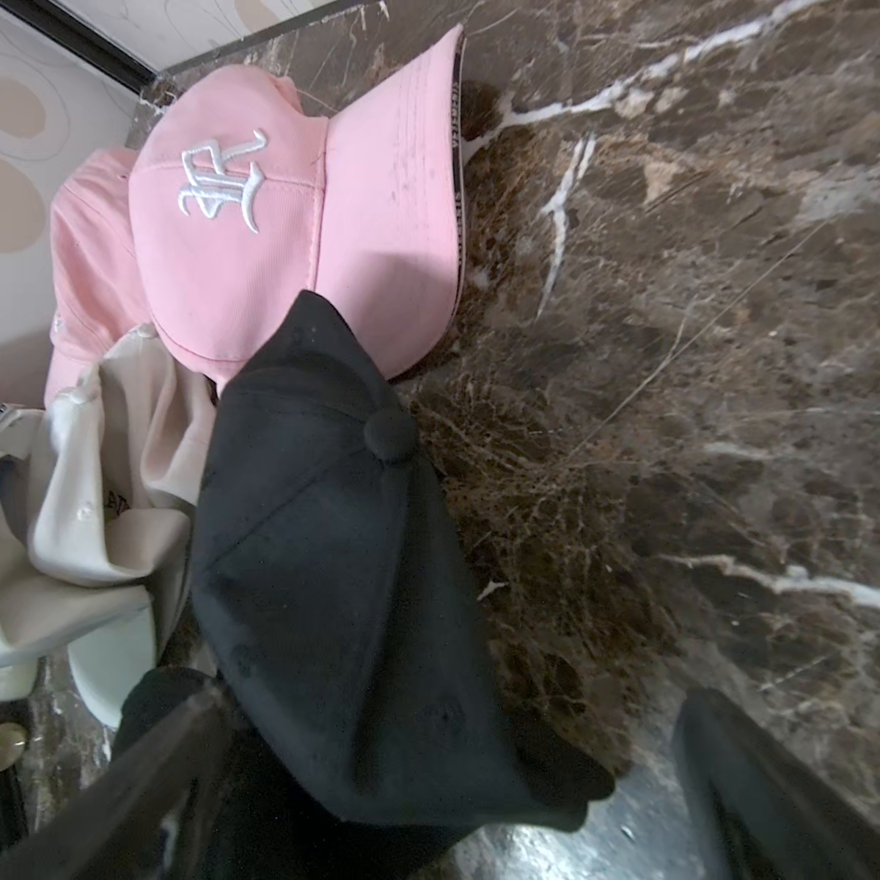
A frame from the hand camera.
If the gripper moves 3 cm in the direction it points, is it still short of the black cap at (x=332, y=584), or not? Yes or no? yes
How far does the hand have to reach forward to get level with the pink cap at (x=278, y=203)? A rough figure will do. 19 cm
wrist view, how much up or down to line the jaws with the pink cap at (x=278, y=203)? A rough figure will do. 8 cm up
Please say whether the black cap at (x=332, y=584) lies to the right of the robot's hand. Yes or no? no
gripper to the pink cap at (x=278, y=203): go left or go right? left
